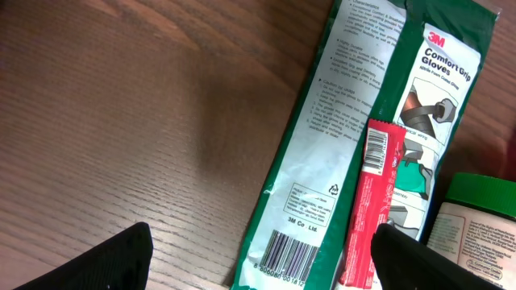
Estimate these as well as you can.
To pick up the white barcode label seen at 376,136, how wide is it across? 1.5 centimeters
Tell me the distance from the viewpoint to the black printed barcode seen at 289,256. 19.1 centimeters
What's your best estimate of how long the white barcode label seen at 376,136 is? 3.2 centimeters
How far does the white barcode label seen at 376,136 lie from the point of view of this shot? 19.5 centimeters
Between the black printed barcode seen at 289,256 and the white barcode label seen at 376,136, how far is it? 11.0 centimeters
